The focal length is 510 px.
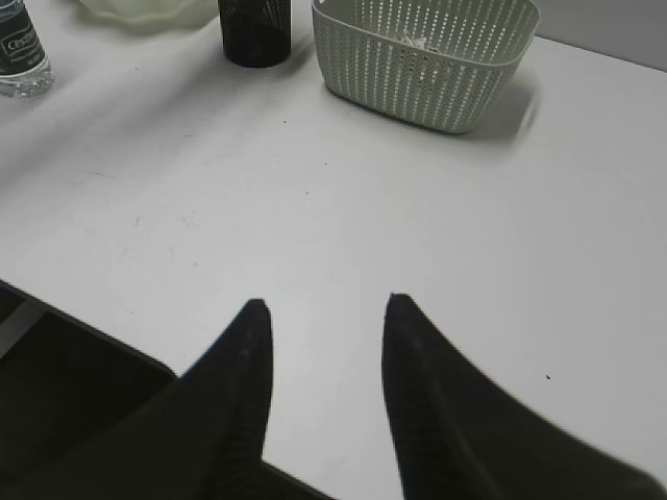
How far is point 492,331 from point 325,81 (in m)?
0.30

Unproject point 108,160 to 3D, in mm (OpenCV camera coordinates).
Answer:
(-206, -64, 468)

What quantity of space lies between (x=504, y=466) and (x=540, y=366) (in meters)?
0.33

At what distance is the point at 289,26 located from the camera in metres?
0.56

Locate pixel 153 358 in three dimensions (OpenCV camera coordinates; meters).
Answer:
(-0.125, 0.087, 0.354)

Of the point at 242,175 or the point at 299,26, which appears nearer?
the point at 242,175

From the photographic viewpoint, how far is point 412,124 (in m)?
0.52

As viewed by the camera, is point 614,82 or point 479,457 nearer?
point 479,457

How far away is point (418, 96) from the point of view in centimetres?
48.0

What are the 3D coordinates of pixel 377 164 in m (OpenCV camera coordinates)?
(0.039, -0.064, 0.480)

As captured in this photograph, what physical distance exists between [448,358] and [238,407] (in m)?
0.04

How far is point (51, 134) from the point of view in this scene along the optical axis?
48.5 cm

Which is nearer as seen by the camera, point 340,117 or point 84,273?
point 84,273

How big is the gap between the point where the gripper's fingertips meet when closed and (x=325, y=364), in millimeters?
242

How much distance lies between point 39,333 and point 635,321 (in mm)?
1140

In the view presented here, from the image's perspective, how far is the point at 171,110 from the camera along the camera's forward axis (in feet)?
1.69

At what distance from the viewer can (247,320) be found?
103 millimetres

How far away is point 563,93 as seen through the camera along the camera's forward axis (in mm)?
558

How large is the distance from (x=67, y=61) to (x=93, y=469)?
23.52 inches

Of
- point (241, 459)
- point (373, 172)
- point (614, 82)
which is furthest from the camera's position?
point (614, 82)

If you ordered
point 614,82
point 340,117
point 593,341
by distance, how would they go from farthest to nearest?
point 614,82, point 340,117, point 593,341

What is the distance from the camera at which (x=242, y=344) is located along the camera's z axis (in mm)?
94

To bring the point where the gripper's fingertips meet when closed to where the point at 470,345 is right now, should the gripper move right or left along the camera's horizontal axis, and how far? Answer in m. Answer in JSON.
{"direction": "right", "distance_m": 0.097}

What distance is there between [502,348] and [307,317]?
0.14m

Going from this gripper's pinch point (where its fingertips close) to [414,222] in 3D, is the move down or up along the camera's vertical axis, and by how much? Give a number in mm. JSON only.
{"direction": "up", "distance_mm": 33}

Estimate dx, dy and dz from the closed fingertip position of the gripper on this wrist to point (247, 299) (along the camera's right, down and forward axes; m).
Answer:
(-0.065, 0.025, 0.262)

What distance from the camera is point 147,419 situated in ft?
0.23
